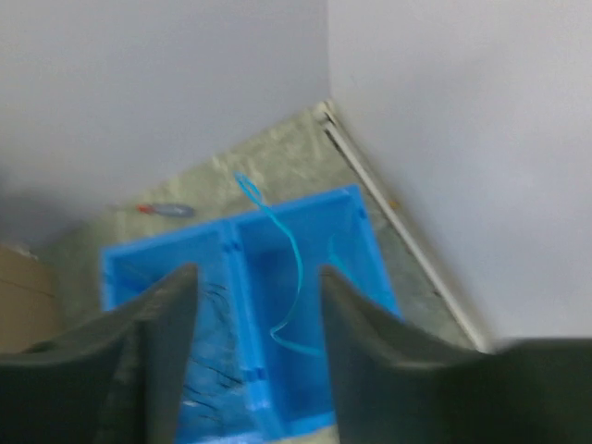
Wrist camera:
How much farther forward along the tool axis is the blue two-compartment plastic bin at column 260, row 381 than the fingertips (cm)?
=> 5 centimetres in the pointing direction.
